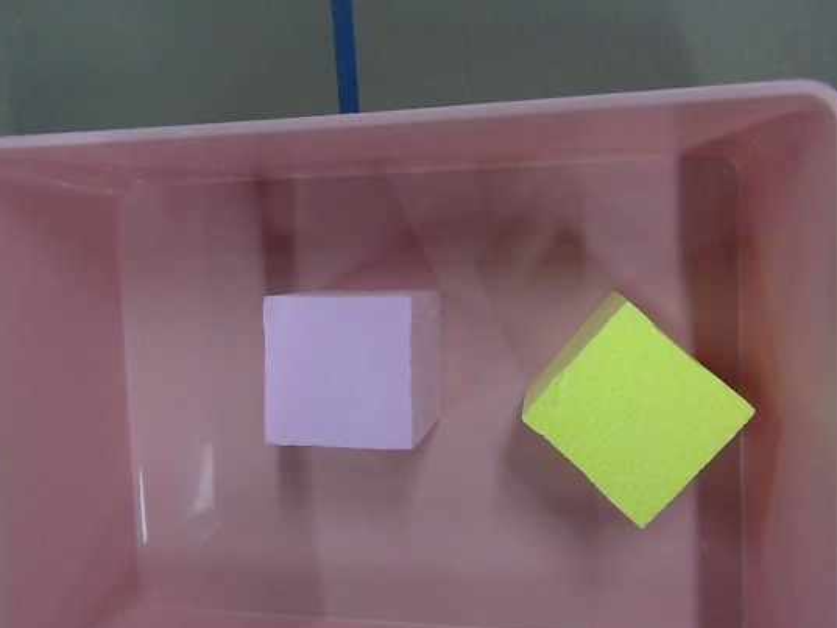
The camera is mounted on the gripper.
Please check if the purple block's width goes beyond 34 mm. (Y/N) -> Y.
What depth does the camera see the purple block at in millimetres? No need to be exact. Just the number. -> 287
